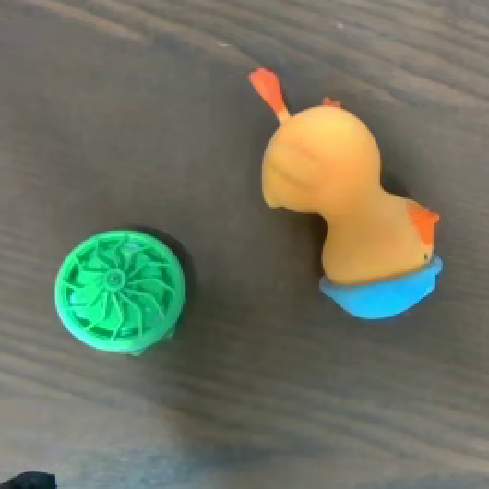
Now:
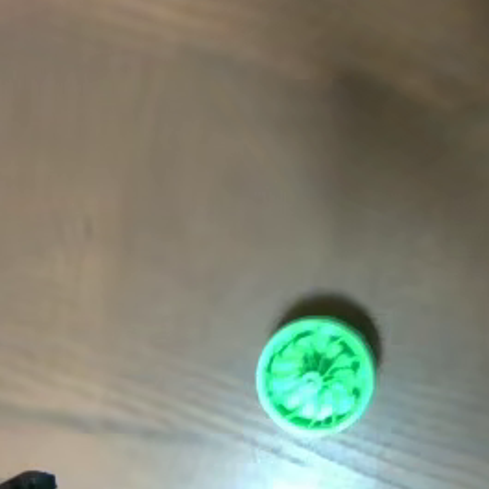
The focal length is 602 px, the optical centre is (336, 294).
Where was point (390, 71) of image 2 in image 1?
[199, 39]
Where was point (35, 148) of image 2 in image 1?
out of view
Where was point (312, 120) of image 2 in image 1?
[126, 74]
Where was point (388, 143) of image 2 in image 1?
[198, 95]
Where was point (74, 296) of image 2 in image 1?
out of view
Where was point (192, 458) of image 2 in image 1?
out of view
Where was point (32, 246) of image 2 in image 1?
out of view
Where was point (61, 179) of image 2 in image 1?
out of view
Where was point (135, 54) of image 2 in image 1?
out of view
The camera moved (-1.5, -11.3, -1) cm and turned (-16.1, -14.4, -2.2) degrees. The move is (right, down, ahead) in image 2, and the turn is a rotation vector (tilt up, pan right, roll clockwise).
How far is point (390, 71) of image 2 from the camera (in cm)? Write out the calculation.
In image 1: (199, 39)
Lens distortion: small
With the camera's turn undone = (199, 39) rotated by (16.1, 14.4, 2.2) degrees = (358, -187)
Disparity in y = -187 - 71 = -258 px
Pixels from centre = -187 - 294 = -481 px
Depth = (focal length · move down - pixels from centre · move ahead) / disparity = (602 · (-11.3) - (-481) · (-1)) / (-258) = (-6802.6 - 481) / (-258) = -7283.6 / (-258) = 28.2 cm
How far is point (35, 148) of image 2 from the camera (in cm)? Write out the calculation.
In image 1: out of view, so can't triangulate
Estimated depth ≈ 29.6 cm
